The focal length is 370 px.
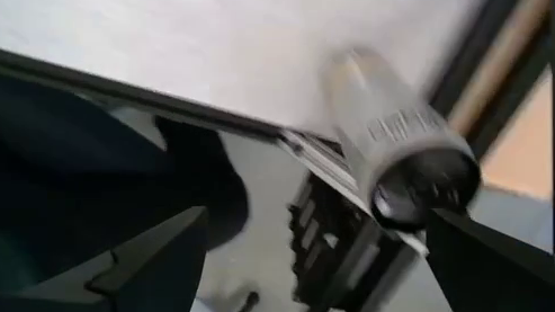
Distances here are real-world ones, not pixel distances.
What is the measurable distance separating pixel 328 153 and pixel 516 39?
0.537 ft

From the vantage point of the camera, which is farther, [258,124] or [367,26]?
[258,124]

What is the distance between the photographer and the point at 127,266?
6.8 cm

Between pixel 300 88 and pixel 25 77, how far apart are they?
0.719ft

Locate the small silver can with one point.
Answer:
(400, 149)

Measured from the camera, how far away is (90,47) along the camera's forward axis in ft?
0.932

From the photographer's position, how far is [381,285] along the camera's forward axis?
395 millimetres

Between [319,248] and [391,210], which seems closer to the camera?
[391,210]

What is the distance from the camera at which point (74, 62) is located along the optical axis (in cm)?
28.9

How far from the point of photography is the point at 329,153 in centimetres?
31.5

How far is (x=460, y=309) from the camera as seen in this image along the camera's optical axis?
87mm

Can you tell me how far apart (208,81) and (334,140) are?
4.74 inches

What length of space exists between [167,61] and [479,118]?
251mm

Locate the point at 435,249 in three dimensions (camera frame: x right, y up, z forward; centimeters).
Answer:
(4.4, -2.6, 9.9)

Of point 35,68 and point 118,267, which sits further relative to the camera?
point 35,68

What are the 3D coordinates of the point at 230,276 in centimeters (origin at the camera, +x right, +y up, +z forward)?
(-15.9, -40.6, 122.7)

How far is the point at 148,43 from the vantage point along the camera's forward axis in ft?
0.927

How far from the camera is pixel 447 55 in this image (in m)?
0.287
